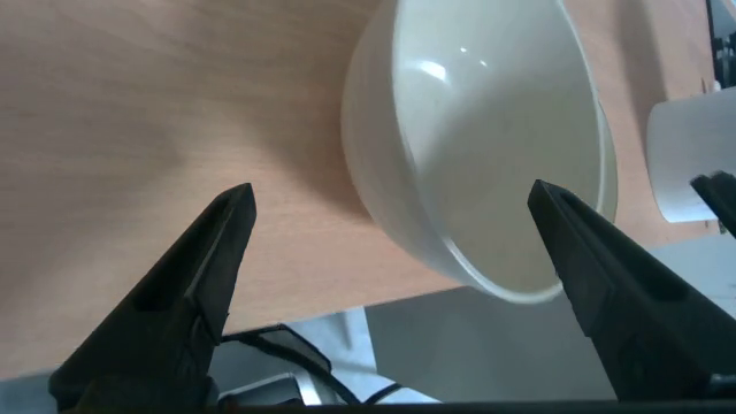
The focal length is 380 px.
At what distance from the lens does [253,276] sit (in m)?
0.14

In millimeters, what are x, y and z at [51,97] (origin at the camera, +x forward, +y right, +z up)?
(110, -94, 35)

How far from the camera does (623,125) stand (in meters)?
0.42

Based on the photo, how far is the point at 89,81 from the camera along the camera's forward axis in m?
0.12

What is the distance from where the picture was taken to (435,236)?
0.370 ft

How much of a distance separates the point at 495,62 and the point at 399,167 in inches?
4.57

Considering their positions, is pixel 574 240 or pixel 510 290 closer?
pixel 574 240

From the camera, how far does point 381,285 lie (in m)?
0.18

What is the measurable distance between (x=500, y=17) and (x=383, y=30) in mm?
90

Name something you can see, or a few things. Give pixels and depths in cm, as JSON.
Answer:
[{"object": "deep cream bowl", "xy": [483, 137], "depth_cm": 20.4}]

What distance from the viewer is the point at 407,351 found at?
2.732 feet

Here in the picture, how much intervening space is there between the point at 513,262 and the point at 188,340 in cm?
13.4

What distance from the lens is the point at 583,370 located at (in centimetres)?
52.1

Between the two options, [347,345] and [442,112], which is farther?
[347,345]

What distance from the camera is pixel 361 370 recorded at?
109.7 centimetres

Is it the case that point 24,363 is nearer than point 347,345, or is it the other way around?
point 24,363

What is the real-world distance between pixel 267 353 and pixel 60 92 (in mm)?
689

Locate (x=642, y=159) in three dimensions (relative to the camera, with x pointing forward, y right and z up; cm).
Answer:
(44.9, 33.8, 6.6)
